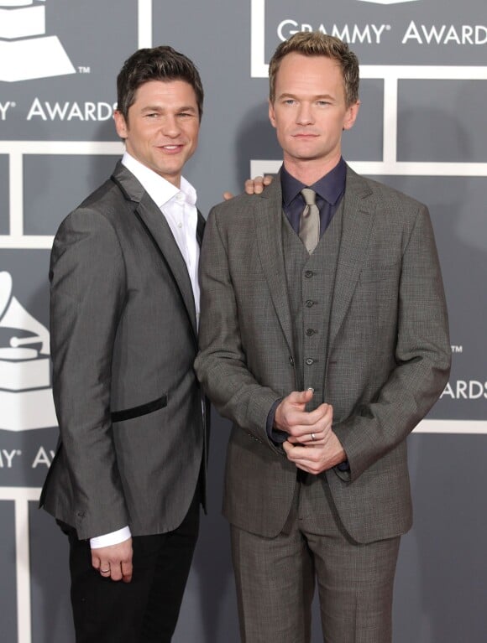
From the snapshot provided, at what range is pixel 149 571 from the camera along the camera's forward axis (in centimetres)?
202

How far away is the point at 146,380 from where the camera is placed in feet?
6.42

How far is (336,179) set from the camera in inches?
75.9

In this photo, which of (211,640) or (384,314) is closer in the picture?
(384,314)

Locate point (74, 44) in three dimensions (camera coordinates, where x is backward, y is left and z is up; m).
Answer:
(-2.77, 0.56, 0.91)

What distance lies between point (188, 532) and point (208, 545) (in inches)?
32.4

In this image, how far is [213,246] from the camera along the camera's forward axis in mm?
1972

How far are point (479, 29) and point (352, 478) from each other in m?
1.65

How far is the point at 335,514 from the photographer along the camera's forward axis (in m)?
1.86

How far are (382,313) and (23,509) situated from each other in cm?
166

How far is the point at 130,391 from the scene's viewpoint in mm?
1955

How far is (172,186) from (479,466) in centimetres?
146

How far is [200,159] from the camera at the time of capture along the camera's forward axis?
2.82 m

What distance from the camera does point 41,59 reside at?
109 inches

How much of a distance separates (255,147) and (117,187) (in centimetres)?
87

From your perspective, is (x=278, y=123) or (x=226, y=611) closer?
(x=278, y=123)

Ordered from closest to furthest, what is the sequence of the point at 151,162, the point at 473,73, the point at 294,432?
the point at 294,432 → the point at 151,162 → the point at 473,73

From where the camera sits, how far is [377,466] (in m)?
1.89

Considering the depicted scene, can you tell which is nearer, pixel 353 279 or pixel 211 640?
pixel 353 279

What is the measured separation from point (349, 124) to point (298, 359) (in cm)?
56

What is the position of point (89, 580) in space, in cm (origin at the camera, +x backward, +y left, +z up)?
(-196, 36, -60)

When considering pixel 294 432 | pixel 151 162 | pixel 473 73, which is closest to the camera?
pixel 294 432

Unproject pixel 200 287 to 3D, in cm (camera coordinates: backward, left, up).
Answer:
(-202, 10, 8)
